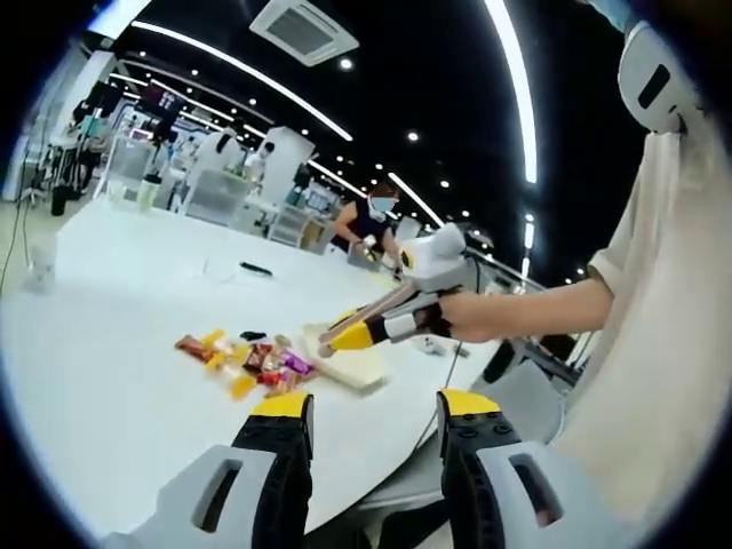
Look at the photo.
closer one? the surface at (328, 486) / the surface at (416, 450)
the surface at (328, 486)
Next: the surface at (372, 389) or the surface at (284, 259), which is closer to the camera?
the surface at (372, 389)
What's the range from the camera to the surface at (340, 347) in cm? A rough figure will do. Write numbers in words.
twenty-six centimetres
